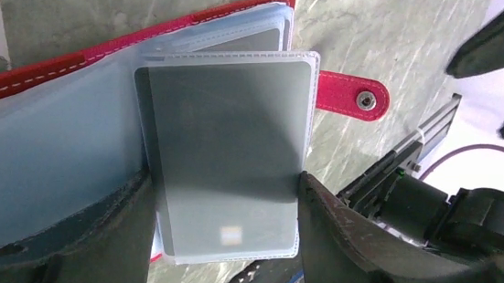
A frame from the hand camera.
1. Relative to the gripper's fingertips, what are the x, y and z of the grey credit card? Camera axes x right, y up, z forward; units cm.
(-0.1, 1.2, -1.4)
